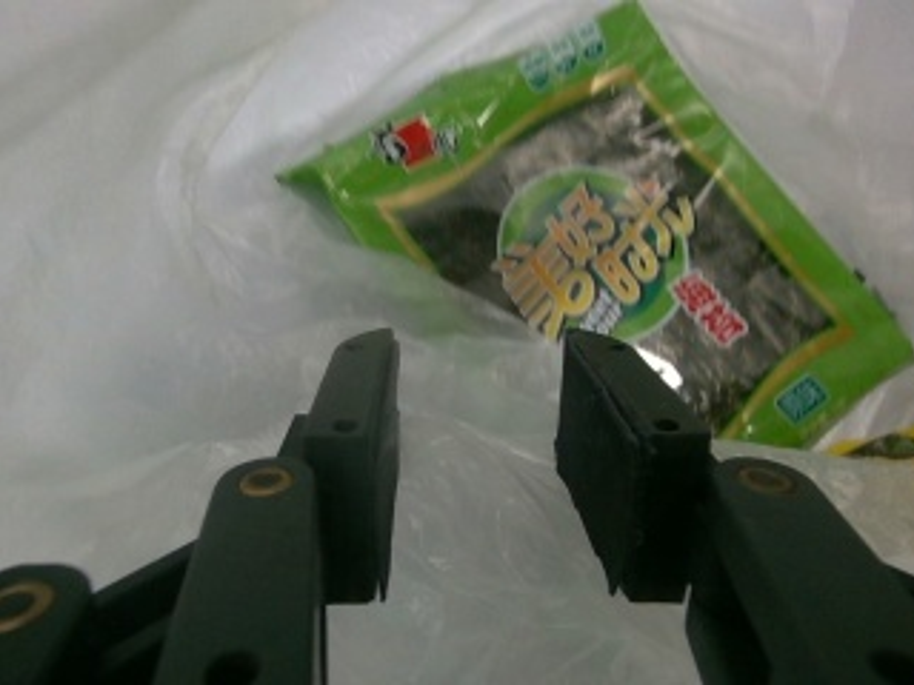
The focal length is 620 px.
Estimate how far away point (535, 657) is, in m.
0.147
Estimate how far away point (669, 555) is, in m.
0.074
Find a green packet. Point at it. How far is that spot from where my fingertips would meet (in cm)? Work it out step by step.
Where the fingertips would meet: pixel (473, 384), depth ≈ 11.4 cm
Green packet: pixel (561, 178), depth ≈ 16.4 cm
Ahead = object depth - fingertip depth = 16.4 - 11.4 = 5.0 cm
Right of the fingertips ≈ 2.8 cm
Down from the fingertips ≈ -5.1 cm
Total distance = √(ahead² + right² + down²) = √(5.0² + 2.8² + (-5.1)²) = 7.7 cm
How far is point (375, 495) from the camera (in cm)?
7.5
